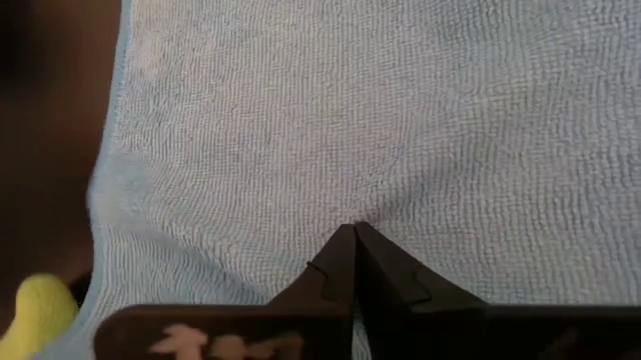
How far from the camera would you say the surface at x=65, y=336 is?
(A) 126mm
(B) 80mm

(A)

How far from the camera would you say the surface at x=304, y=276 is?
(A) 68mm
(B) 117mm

(A)

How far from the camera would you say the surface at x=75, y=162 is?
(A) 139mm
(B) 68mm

(A)

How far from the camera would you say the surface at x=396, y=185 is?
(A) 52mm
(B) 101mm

(B)

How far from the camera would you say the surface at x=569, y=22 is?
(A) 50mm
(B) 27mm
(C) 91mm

(C)

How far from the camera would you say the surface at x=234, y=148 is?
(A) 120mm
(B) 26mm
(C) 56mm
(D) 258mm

(A)

